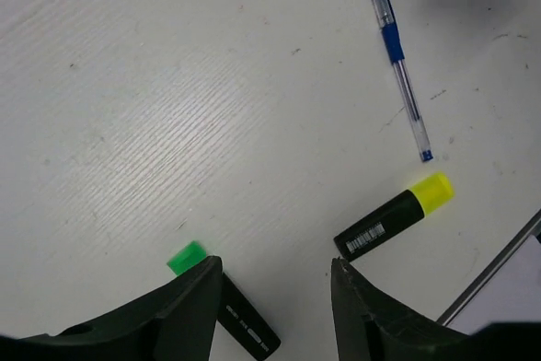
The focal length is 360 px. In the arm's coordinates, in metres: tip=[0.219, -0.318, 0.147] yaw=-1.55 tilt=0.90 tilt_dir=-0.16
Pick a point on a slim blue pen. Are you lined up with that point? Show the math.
Slim blue pen: pixel (387, 22)
Spot straight below the gripper: (244, 245)
Gap right in the picture: about 0.114 m
Gap up in the picture: about 0.179 m
Picture right, in the arm's axes = (cos(yaw), sin(yaw)) = (cos(-1.55), sin(-1.55)) = (0.021, -1.000)
Picture up, in the arm's axes = (-sin(yaw), cos(yaw)) = (1.000, 0.021)
Move = gap right * picture right + gap up * picture up = 0.114 * (0.021, -1.000) + 0.179 * (1.000, 0.021) = (0.181, -0.110) m
Target = tip + move = (0.219, -0.318) + (0.181, -0.110) = (0.400, -0.428) m
Length of the move = sqrt(0.181^2 + (-0.110)^2) = 0.212 m
Lined up (within 0.02 m)? 0.212 >= 0.02, so no
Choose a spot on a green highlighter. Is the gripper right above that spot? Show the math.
Green highlighter: pixel (237, 315)
Spot straight below the gripper: (244, 245)
Gap right in the picture: about -0.007 m
Gap up in the picture: about -0.051 m
Picture right, in the arm's axes = (cos(yaw), sin(yaw)) = (cos(-1.55), sin(-1.55)) = (0.021, -1.000)
Picture up, in the arm's axes = (-sin(yaw), cos(yaw)) = (1.000, 0.021)
Move = gap right * picture right + gap up * picture up = -0.007 * (0.021, -1.000) + (-0.051) * (1.000, 0.021) = (-0.051, 0.006) m
Target = tip + move = (0.219, -0.318) + (-0.051, 0.006) = (0.168, -0.312) m
Length of the move = sqrt((-0.051)^2 + 0.006^2) = 0.051 m
Lined up (within 0.02 m)? 0.051 >= 0.02, so no
